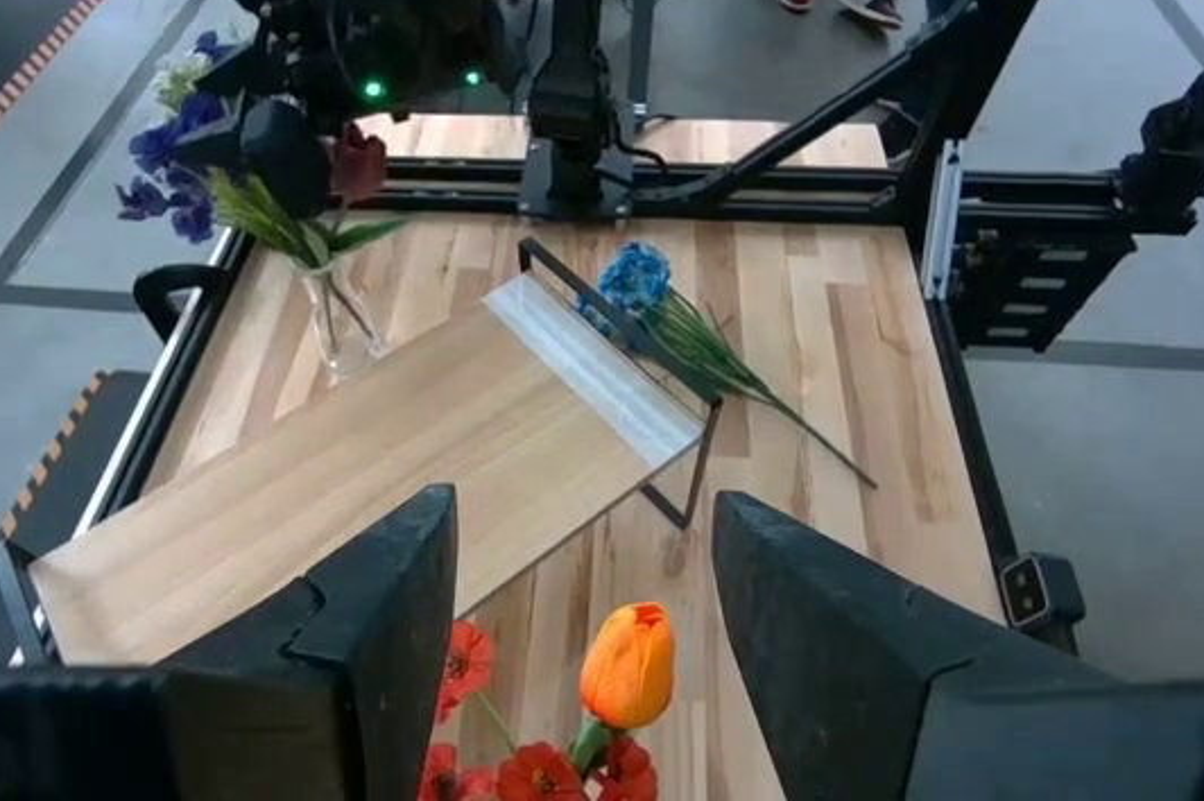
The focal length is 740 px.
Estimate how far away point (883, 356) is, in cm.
70.1
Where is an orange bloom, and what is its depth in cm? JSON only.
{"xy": [628, 675], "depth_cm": 25.3}
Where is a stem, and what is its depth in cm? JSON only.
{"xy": [487, 709], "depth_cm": 53.5}
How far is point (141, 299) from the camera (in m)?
0.76
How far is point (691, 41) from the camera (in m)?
2.58
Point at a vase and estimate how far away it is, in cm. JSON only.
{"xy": [351, 340], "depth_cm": 74.2}
